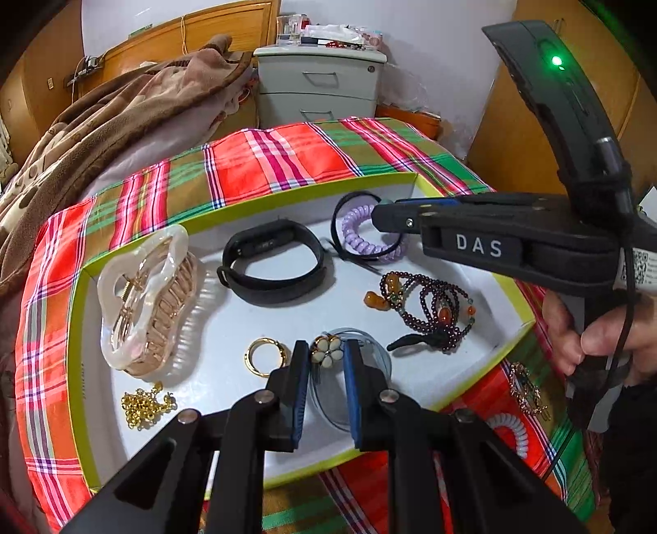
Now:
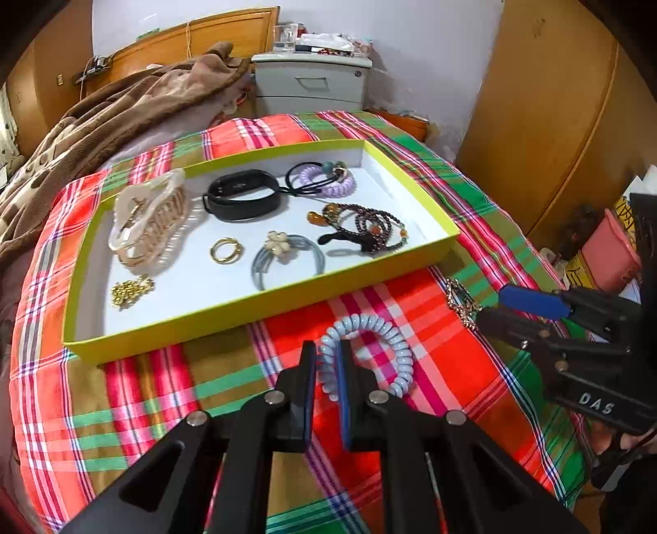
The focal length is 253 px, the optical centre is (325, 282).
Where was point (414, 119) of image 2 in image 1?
[426, 116]
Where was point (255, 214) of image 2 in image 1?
[293, 295]
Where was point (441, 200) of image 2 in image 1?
hidden
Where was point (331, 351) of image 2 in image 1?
hidden
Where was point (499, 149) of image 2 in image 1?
[515, 151]
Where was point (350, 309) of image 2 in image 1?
hidden
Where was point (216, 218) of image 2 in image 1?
[240, 299]
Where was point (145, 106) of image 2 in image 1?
[137, 110]
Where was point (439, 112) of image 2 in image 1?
[451, 108]
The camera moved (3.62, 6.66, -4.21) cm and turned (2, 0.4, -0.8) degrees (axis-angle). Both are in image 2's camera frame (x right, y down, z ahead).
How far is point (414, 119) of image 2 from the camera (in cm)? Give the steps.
Same point in image 1: (426, 116)
Lens distortion: too large to triangulate
Depth by eye ≈ 92.6 cm
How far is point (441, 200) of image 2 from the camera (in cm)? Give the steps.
Same point in image 1: hidden, so can't triangulate
Depth by eye ≈ 23.9 cm
